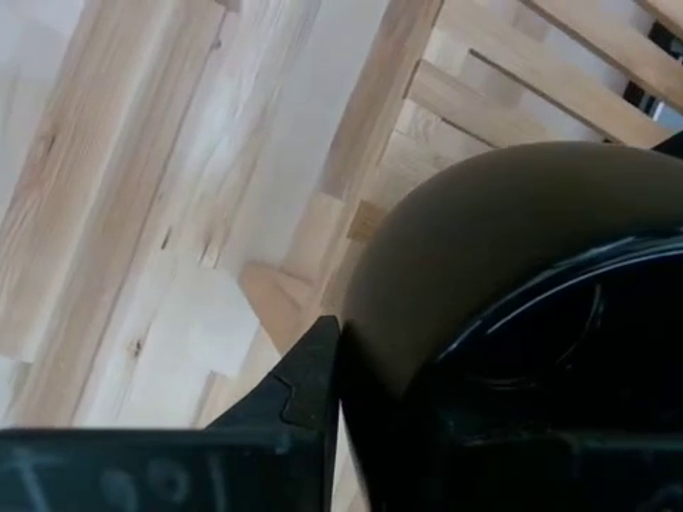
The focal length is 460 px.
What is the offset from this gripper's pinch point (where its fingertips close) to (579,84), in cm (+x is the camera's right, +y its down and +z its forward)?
(9.3, -8.8, 8.3)

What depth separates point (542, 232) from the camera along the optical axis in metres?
0.08

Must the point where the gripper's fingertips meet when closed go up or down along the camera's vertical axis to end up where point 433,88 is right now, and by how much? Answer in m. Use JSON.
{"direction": "up", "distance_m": 0.079}

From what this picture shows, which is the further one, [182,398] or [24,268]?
[182,398]

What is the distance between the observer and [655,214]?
0.245 ft

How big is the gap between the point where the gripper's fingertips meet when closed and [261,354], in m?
0.24

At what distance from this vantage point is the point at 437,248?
0.09m

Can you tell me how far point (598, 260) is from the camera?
71mm

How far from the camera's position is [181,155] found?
0.30m

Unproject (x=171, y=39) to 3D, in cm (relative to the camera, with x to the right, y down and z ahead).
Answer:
(-10.8, -13.8, 28.7)

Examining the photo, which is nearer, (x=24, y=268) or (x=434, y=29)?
(x=434, y=29)

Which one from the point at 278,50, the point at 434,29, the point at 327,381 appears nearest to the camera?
the point at 327,381

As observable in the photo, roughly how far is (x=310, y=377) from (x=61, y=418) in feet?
0.96

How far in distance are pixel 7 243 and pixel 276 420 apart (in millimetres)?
283

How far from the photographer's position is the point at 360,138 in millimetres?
342

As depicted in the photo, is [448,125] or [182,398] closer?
[448,125]

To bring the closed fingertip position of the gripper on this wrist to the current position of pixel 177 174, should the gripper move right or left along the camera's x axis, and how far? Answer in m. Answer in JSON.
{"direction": "left", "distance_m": 0.111}

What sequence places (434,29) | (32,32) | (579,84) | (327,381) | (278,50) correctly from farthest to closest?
1. (278,50)
2. (32,32)
3. (579,84)
4. (434,29)
5. (327,381)

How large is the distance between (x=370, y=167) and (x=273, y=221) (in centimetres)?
16.4

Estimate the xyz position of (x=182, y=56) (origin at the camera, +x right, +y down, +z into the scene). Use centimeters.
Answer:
(-10.2, -12.8, 29.0)

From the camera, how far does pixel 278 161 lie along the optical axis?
32.2cm

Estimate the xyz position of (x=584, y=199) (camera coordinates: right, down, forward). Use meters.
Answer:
(0.041, -0.009, 0.081)

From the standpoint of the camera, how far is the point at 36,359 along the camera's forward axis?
0.28m

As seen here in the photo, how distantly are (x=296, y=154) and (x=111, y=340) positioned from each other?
0.582 feet

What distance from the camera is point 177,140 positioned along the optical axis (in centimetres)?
29.5

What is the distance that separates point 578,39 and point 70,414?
0.35 m

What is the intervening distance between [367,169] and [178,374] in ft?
0.72
